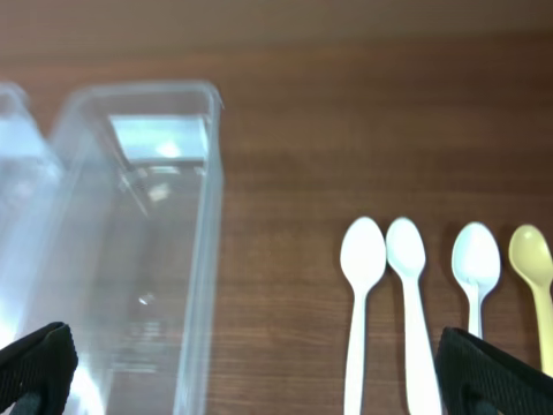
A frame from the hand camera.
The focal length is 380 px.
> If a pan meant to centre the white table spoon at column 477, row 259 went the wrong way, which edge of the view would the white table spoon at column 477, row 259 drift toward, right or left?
right
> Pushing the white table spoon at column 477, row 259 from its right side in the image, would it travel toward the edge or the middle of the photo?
the middle
